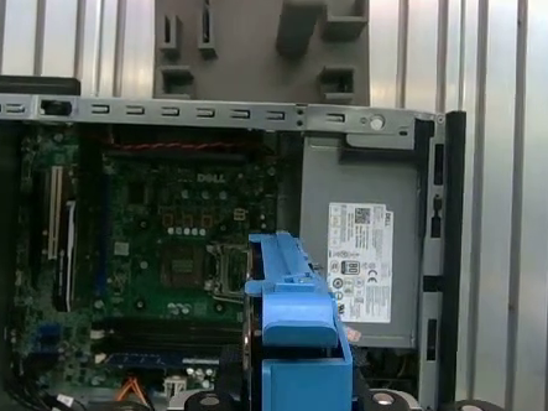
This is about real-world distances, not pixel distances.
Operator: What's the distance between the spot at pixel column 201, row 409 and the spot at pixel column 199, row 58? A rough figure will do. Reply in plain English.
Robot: As the crow flies, the spot at pixel column 201, row 409 to the spot at pixel column 199, row 58 is 0.40 metres.
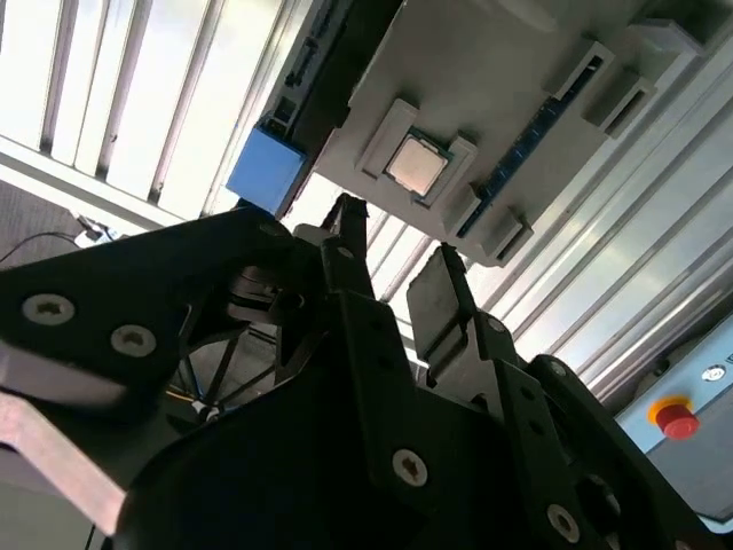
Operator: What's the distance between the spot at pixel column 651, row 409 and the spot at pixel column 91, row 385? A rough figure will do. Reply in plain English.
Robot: As the crow flies, the spot at pixel column 651, row 409 to the spot at pixel column 91, row 385 is 0.45 metres.
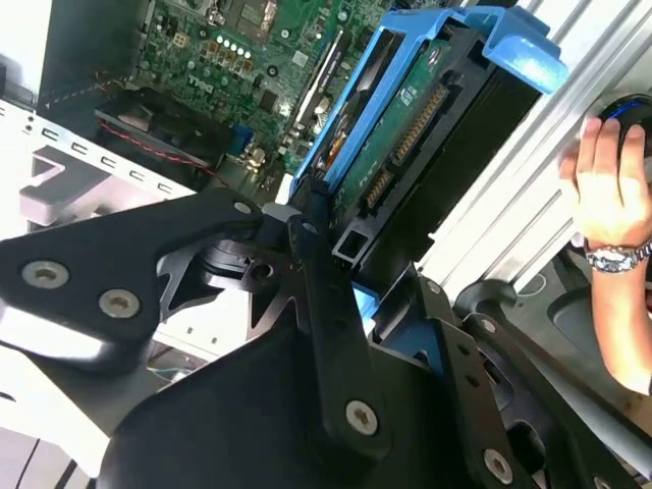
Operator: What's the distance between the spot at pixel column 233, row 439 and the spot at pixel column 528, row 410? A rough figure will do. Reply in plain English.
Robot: As the crow flies, the spot at pixel column 233, row 439 to the spot at pixel column 528, row 410 is 0.07 metres.
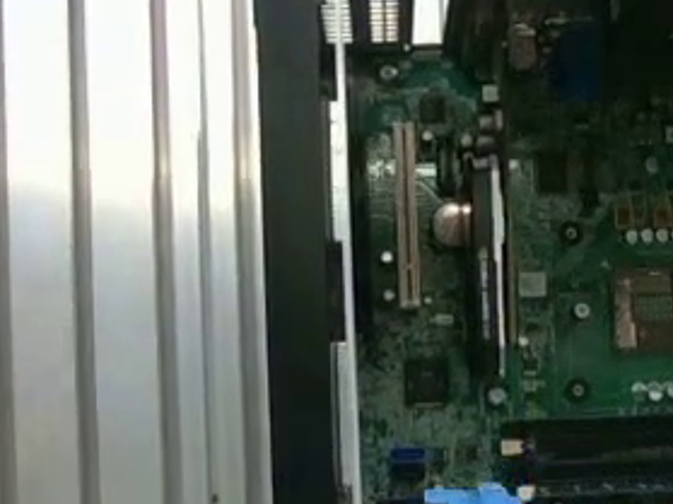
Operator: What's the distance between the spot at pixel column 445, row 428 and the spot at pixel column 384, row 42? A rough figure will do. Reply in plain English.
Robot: As the crow flies, the spot at pixel column 445, row 428 to the spot at pixel column 384, row 42 is 0.18 metres.
